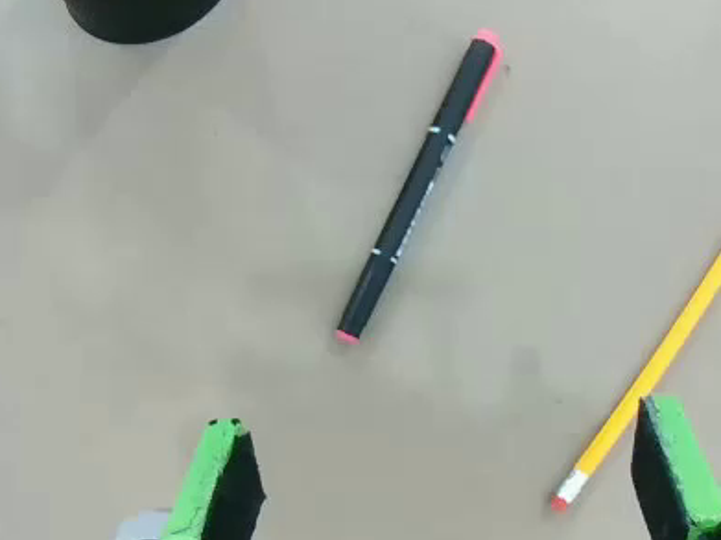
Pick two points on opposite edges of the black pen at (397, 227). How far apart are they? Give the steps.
Physical size ≈ 13.1 cm
Edges: (341, 339), (493, 36)
Size in pixels = √((493 − 341)² + (339 − 36)²) = 339 px
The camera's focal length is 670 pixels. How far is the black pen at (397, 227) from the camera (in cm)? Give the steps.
Distance = focal length × physical size ÷ size in pixels = 670 × 13.1 ÷ 339 = 25.9 cm
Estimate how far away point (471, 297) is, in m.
0.251
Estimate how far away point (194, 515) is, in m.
0.098
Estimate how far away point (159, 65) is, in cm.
24.2
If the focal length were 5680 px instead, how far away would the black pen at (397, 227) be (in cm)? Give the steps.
Distance = focal length × physical size ÷ size in pixels = 5680 × 13.1 ÷ 339 = 219.5 cm
